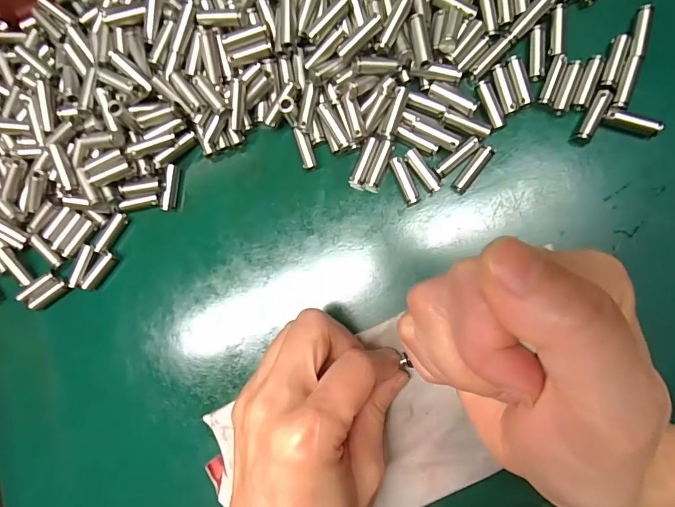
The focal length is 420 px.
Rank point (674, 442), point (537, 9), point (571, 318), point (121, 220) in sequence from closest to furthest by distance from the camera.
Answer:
1. point (571, 318)
2. point (674, 442)
3. point (537, 9)
4. point (121, 220)

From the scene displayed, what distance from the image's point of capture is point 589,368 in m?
0.090

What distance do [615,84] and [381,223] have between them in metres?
0.127

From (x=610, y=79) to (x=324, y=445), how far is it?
207 mm

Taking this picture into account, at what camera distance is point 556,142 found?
20.5 cm

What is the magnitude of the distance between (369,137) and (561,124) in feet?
0.310

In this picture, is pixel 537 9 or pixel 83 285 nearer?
pixel 537 9

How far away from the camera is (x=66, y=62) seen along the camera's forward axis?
0.726 feet

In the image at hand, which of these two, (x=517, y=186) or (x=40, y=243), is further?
(x=40, y=243)

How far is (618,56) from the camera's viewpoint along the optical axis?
0.197m

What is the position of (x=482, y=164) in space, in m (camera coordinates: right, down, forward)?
(0.071, -0.044, 0.204)

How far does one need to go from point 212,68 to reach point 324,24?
0.061 m

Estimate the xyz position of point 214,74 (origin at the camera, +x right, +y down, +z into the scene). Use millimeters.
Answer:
(-63, -91, 212)

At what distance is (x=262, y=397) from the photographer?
0.519ft

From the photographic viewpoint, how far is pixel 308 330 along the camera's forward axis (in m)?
0.173

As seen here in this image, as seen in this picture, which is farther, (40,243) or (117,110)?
(40,243)

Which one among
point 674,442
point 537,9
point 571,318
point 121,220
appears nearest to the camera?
point 571,318

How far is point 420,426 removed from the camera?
0.200m

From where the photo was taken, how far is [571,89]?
19.8 cm

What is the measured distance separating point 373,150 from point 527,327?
0.138 metres

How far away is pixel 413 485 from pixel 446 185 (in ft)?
0.484

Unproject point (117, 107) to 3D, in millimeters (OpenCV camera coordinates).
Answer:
(-109, -72, 204)

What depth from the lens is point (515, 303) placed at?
0.095m
